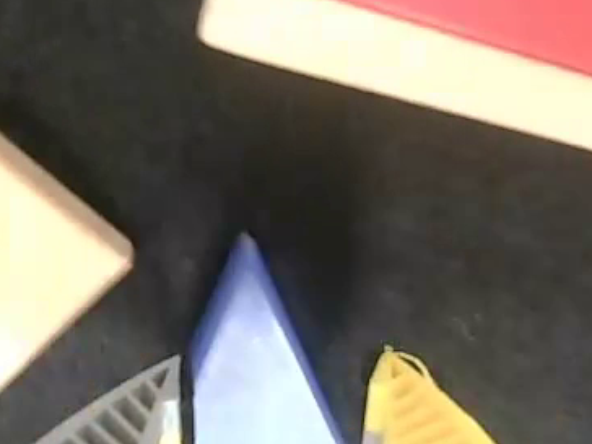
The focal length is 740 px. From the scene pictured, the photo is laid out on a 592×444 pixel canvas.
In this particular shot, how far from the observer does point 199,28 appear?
4.06 inches

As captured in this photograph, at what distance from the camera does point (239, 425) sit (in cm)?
12.8

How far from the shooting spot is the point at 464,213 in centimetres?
12.1

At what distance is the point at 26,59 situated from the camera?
0.101 meters

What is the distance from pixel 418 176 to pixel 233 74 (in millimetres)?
33

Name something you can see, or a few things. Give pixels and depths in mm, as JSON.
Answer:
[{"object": "beige triangle", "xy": [25, 248], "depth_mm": 107}, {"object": "tray", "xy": [439, 56], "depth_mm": 104}, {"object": "violet-blue triangle", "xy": [259, 405], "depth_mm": 127}]

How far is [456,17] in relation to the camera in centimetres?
10.1

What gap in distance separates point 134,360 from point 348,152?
0.051 m

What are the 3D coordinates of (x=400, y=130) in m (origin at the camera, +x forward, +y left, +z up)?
(0.114, -0.016, 0.014)

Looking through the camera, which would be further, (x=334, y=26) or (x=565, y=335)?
(x=565, y=335)

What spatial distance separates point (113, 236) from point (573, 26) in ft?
0.232

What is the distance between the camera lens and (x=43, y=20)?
99 mm

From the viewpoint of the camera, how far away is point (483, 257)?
124 millimetres

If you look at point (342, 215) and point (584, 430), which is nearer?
point (342, 215)

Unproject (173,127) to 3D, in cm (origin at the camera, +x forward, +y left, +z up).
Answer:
(10.8, 1.8, 1.4)

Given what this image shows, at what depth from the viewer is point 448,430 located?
109 mm

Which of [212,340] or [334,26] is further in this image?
[212,340]

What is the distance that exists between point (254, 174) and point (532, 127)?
0.133ft
